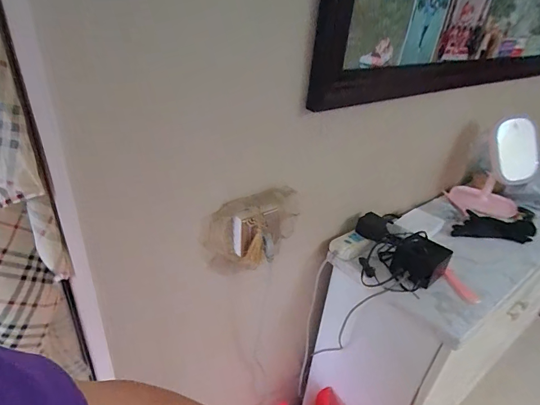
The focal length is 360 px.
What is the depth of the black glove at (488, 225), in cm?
97.9
